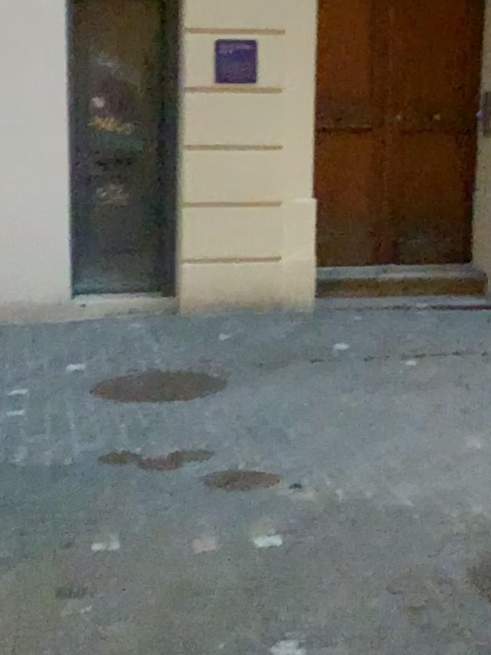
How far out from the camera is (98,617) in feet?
10.6

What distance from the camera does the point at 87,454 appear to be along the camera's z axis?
15.6 ft

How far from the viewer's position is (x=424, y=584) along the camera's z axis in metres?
3.41

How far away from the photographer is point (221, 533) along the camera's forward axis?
12.6 ft

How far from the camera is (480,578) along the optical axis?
345 cm

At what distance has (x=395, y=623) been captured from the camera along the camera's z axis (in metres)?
3.16
